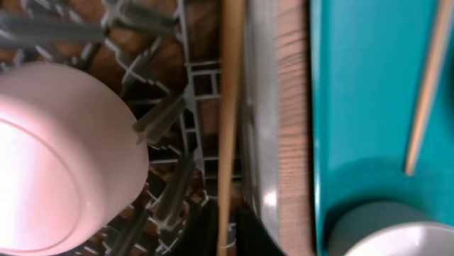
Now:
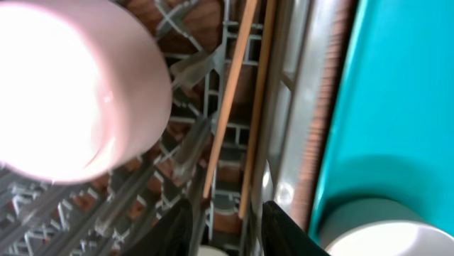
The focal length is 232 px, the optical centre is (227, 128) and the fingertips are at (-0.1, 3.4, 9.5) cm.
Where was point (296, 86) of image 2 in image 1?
[255, 119]
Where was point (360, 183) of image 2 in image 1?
[357, 189]
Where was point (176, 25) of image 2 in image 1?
[139, 75]
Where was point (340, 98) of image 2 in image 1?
[316, 112]
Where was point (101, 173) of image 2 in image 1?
[86, 240]
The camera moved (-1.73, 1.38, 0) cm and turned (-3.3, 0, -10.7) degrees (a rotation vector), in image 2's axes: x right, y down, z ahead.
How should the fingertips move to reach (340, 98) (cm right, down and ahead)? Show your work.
In image 1: (316, 112)
Lens distortion: small
Without the rotation = (316, 112) rotated by (3.3, 0, 10.7) degrees = (319, 115)
Parallax in x = 319 − 340 = -21 px
Pixels from centre = 319 − 227 = 92 px
Depth = (focal length × move right − pixels from centre × move ahead) / parallax = (232 × (-1.73) − 92 × 0) / (-21) = (-401.36 − 0) / (-21) = -401.36 / (-21) = 19.1 cm
Right of the camera = (x − centre x) × depth / focal length = (340 − 227) × 19.1 / 232 = 9.3 cm
Down from the camera = (y − centre y) × depth / focal length = (98 − 128) × 19.1 / 232 = -2.5 cm
From the fingertips = (right, down, depth) − fingertips = (9.3, -2.5, 19.1) − (-0.1, 3.4, 9.5) = (9.4, -5.9, 9.6) cm
Between the fingers? no
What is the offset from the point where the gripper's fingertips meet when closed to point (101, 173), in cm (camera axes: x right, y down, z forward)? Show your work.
In image 1: (86, 240)
Lens distortion: small
Without the rotation = (86, 240) rotated by (3.3, 0, 10.7) degrees = (72, 197)
Parallax in x = 72 − 101 = -29 px
Pixels from centre = 72 − 227 = -155 px
Depth = (focal length × move right − pixels from centre × move ahead) / parallax = (232 × (-1.73) − (-155) × 0) / (-29) = (-401.36 − 0) / (-29) = -401.36 / (-29) = 13.8 cm
Right of the camera = (x − centre x) × depth / focal length = (101 − 227) × 13.8 / 232 = -7.5 cm
Down from the camera = (y − centre y) × depth / focal length = (173 − 128) × 13.8 / 232 = 2.7 cm
From the fingertips = (right, down, depth) − fingertips = (-7.5, 2.7, 13.8) − (-0.1, 3.4, 9.5) = (-7.4, -0.7, 4.3) cm
Between the fingers? no
